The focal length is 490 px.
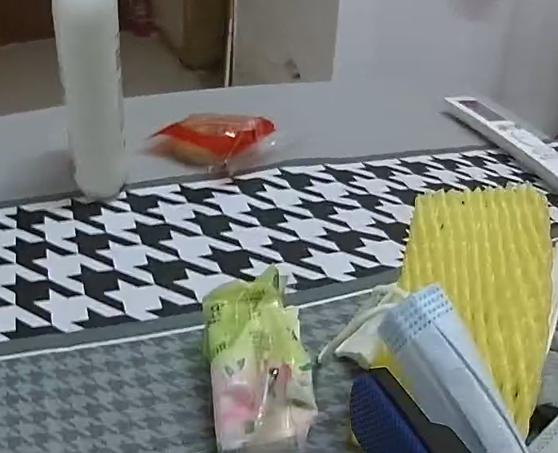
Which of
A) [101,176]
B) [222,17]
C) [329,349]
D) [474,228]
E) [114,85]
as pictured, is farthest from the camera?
[222,17]

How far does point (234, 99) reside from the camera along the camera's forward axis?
1.483 feet

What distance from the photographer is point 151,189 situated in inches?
12.38

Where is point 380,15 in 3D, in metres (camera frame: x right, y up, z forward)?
(0.321, 0.598, 1.323)

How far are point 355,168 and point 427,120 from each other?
0.491 feet

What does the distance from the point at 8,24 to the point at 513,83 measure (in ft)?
10.860

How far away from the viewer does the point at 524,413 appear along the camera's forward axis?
0.150 metres

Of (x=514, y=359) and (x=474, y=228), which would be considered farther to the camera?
(x=474, y=228)

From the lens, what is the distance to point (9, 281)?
0.228m

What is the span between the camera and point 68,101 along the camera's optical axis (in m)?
0.258

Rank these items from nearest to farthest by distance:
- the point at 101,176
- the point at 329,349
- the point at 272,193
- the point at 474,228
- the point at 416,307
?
the point at 416,307 < the point at 474,228 < the point at 329,349 < the point at 101,176 < the point at 272,193

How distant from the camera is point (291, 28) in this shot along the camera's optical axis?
1537 mm

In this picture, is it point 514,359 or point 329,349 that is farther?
point 329,349

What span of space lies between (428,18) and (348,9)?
29.9cm

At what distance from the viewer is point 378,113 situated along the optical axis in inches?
18.26

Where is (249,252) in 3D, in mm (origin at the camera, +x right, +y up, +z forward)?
(-16, -14, 274)

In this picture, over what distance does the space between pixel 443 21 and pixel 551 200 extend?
125.0cm

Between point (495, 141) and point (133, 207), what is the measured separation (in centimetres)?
34.0

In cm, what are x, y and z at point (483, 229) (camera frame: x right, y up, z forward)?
(8.6, -0.1, 19.4)

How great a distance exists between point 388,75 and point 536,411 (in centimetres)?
138.6

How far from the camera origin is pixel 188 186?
322 millimetres

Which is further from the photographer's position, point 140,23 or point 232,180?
point 140,23

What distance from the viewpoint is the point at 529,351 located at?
160mm
